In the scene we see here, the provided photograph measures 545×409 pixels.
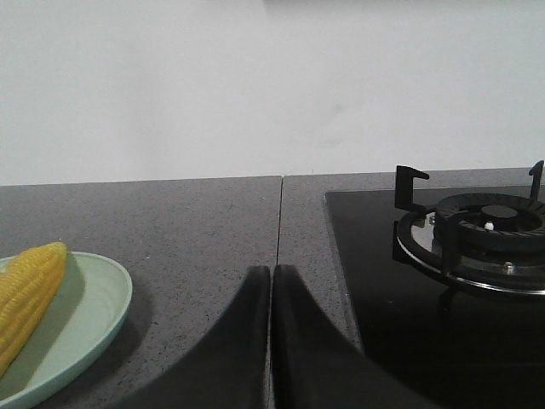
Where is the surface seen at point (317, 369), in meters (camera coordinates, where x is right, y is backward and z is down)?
(0.007, -0.069, 0.029)

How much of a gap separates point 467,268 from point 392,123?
0.322 metres

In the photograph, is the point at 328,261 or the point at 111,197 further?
the point at 111,197

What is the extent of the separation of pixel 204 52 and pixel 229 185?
19.4 centimetres

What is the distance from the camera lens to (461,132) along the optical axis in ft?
2.099

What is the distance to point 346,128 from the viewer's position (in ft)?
2.110

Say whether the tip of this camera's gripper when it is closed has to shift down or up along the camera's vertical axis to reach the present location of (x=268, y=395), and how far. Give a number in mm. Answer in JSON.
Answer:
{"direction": "down", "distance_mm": 79}

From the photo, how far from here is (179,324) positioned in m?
0.331

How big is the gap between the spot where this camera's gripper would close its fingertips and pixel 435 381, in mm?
204

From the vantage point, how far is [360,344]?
0.280m

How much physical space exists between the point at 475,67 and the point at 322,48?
8.60 inches

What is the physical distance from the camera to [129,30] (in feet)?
1.959

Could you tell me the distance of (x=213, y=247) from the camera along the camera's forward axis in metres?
0.461

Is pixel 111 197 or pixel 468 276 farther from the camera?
pixel 111 197

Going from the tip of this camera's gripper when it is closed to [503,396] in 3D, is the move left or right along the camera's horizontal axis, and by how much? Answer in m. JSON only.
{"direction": "right", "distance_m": 0.130}

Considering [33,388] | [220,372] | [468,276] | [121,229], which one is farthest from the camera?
[121,229]

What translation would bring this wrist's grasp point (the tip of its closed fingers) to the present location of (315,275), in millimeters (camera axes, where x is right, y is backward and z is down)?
(41, -280, 52)

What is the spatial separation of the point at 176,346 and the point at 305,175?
0.406m

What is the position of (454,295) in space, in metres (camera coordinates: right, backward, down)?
(0.151, -0.353, 0.088)

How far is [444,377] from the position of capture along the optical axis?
0.273 meters

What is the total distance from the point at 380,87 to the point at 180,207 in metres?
0.333

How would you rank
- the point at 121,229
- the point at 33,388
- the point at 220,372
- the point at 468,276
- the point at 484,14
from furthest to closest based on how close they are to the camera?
the point at 484,14 → the point at 121,229 → the point at 468,276 → the point at 33,388 → the point at 220,372

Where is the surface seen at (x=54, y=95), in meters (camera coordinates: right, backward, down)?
(-0.326, -0.634, -0.141)

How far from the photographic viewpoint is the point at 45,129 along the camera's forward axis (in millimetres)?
655

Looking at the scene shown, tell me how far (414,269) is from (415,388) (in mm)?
153

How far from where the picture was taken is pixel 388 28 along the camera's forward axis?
586 millimetres

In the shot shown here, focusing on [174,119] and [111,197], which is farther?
[174,119]
